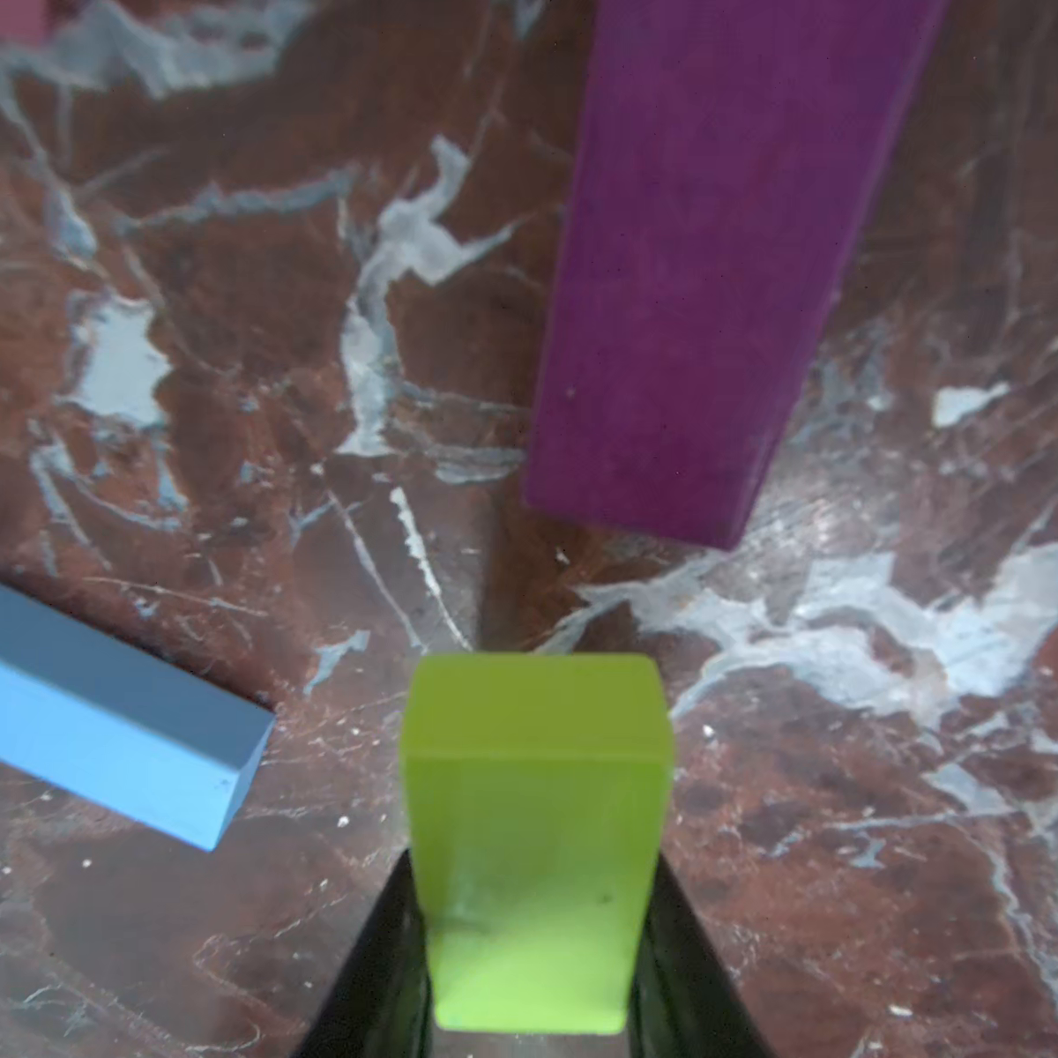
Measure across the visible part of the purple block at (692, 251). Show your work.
True size ≈ 2.8 cm
Opposite edges: (564, 231), (841, 276)
Size in pixels = sqrt((841 - 564)^2 + (276 - 231)^2) = 281 px
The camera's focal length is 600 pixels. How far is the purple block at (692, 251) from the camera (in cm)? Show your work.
Depth = focal length * true size / size in pixels = 600 * 2.8 / 281 = 6.0 cm
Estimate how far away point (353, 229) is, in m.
0.077
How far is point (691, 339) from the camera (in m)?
0.064
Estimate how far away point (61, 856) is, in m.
0.163
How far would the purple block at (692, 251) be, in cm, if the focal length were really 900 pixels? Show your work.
Depth = focal length * true size / size in pixels = 900 * 2.8 / 281 = 9.0 cm
